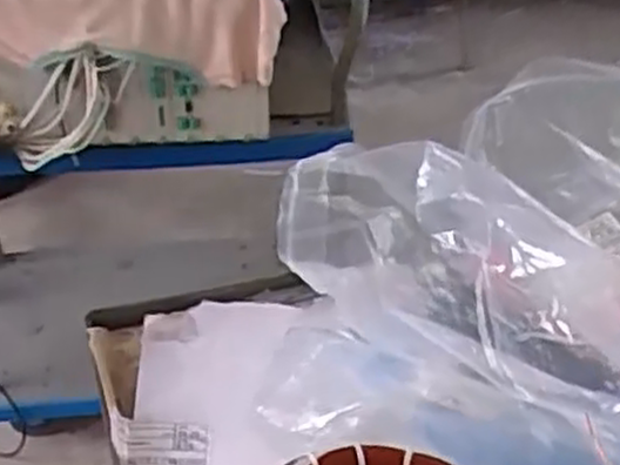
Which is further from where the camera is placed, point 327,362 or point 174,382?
point 174,382

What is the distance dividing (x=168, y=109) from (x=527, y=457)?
2.806 feet

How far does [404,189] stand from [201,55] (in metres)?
0.715

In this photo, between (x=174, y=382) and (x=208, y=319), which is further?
(x=208, y=319)

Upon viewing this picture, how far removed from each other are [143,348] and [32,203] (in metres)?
1.845

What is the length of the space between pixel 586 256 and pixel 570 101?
0.231 metres

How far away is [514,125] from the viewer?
66.6 centimetres

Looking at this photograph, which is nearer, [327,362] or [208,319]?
[327,362]

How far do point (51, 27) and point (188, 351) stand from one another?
61.9 centimetres

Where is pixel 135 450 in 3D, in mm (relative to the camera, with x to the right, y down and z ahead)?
(-120, 149, 604)

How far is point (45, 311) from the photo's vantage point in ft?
5.836

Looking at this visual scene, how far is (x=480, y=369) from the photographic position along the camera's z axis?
19.43 inches

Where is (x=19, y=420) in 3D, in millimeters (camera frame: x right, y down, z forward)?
(-538, 349, 1631)

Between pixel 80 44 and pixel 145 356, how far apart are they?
1.903 ft

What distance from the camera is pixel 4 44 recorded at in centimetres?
113.1

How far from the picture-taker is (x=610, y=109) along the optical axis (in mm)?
660

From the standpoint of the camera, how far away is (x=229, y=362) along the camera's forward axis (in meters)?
0.658

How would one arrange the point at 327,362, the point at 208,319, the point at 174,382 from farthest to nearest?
the point at 208,319
the point at 174,382
the point at 327,362

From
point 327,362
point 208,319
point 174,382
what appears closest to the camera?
point 327,362

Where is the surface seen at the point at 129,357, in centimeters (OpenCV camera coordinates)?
(-13.9, 9.7, 68.4)

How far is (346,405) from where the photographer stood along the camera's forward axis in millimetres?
469

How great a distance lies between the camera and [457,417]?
48.3 cm

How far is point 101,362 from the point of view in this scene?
0.678 m
